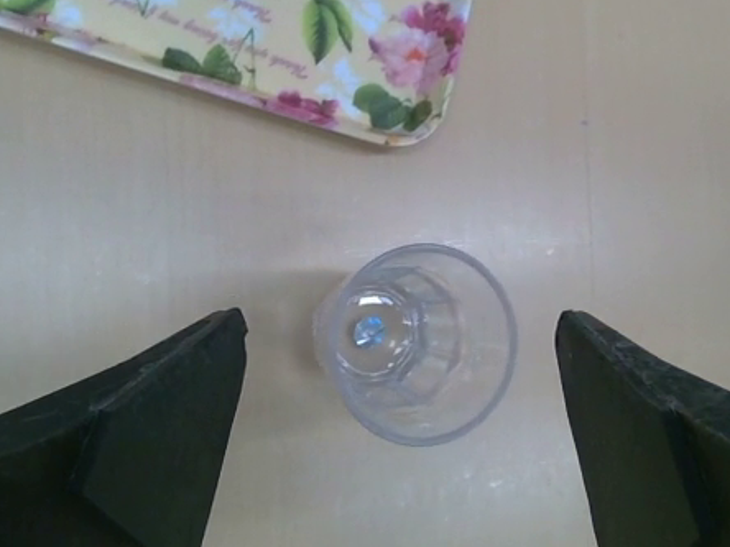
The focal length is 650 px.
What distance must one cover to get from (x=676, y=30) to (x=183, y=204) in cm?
26.3

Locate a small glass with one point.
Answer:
(415, 342)

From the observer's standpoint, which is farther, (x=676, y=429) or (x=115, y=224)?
(x=115, y=224)

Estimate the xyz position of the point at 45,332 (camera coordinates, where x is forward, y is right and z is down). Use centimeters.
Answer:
(23.9, -11.3, 2.1)

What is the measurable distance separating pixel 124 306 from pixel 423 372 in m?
0.121

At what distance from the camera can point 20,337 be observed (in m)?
0.237

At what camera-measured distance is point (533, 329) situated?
0.956 feet

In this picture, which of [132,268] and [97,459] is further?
[132,268]

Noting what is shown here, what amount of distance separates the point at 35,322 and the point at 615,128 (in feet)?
0.871

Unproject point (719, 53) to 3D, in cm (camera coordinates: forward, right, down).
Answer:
(32.7, 19.2, -12.0)

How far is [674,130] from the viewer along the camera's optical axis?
0.317 m

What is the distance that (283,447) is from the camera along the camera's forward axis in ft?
0.853

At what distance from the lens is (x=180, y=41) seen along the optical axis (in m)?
0.251

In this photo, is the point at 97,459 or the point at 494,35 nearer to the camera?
the point at 97,459

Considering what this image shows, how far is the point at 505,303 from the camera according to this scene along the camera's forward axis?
28.5 centimetres

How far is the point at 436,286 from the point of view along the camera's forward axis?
279 mm

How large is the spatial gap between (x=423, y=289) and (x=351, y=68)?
0.099 m

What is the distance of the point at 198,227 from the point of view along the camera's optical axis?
25.4 centimetres
